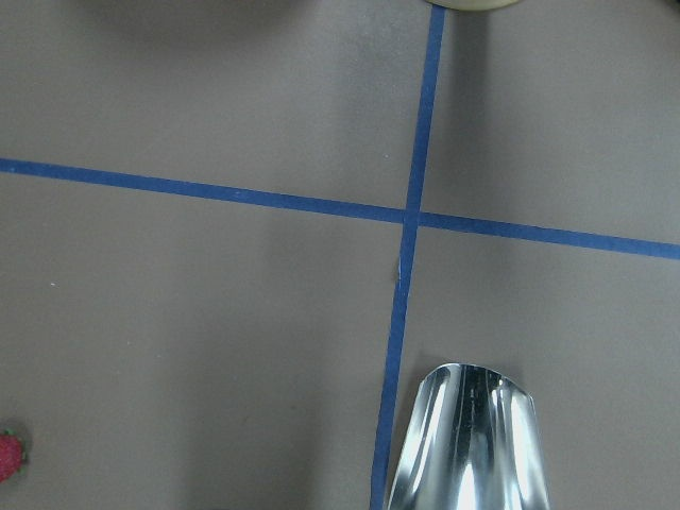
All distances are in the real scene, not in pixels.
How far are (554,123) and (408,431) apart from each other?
0.232 meters

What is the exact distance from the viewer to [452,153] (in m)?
0.343

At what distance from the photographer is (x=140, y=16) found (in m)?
0.361

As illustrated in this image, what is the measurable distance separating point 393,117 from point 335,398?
0.199 metres

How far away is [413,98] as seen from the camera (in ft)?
1.144

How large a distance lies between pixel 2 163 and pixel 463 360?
0.353 metres

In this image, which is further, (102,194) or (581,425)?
(102,194)

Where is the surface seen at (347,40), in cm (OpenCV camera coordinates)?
(0.5, -15.4, 35.5)

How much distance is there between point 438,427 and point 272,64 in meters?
0.274

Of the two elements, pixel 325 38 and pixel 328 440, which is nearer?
pixel 328 440

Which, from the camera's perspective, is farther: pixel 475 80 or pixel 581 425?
pixel 475 80

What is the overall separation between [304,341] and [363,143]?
0.143 m

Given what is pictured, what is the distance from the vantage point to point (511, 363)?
1.071 feet

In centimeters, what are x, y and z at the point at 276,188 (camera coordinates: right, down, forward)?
(-4.5, -4.5, 34.4)

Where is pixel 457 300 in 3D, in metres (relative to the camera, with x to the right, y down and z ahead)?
(0.078, 0.032, 0.332)

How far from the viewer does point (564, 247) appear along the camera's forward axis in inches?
13.15

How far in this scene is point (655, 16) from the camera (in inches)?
13.80

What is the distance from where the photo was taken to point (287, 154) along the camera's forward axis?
1.136ft

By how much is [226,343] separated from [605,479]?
263 millimetres

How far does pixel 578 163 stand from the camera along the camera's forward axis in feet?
1.115

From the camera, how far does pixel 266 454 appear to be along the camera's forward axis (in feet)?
1.065
